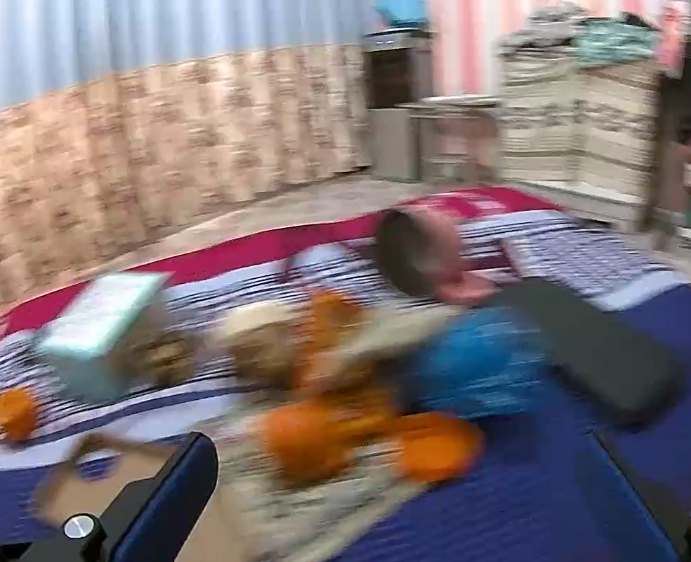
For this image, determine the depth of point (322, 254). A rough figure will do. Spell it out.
forty-three centimetres
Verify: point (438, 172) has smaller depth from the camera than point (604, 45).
no
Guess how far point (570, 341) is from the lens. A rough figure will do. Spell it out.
twenty-six centimetres
